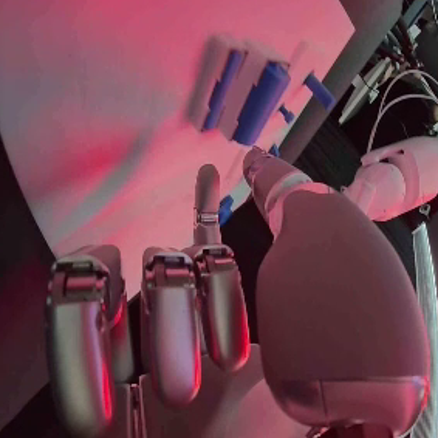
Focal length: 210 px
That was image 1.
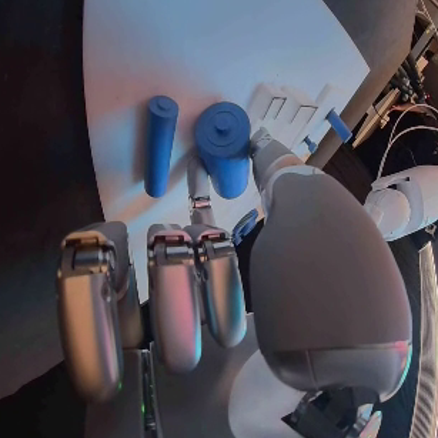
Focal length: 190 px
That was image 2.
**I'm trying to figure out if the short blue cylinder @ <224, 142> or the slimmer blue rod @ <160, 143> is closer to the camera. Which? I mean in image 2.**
the slimmer blue rod

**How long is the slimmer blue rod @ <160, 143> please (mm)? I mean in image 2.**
49 mm

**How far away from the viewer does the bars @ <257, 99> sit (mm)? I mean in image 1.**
143 mm

